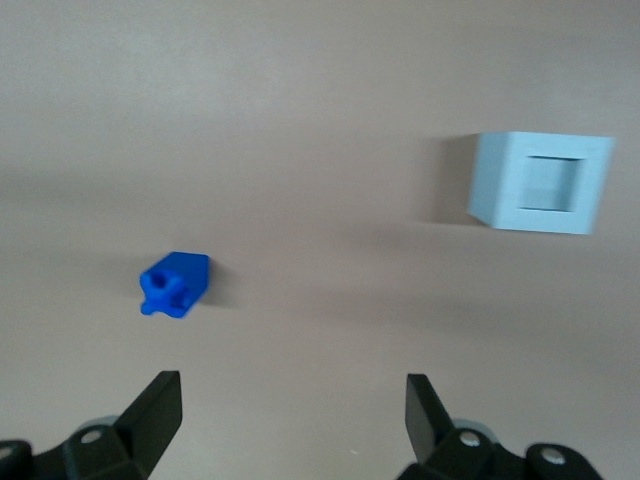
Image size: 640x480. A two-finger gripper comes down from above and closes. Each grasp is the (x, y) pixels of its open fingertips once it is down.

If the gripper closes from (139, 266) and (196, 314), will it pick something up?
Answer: Yes

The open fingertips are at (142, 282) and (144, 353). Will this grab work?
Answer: No

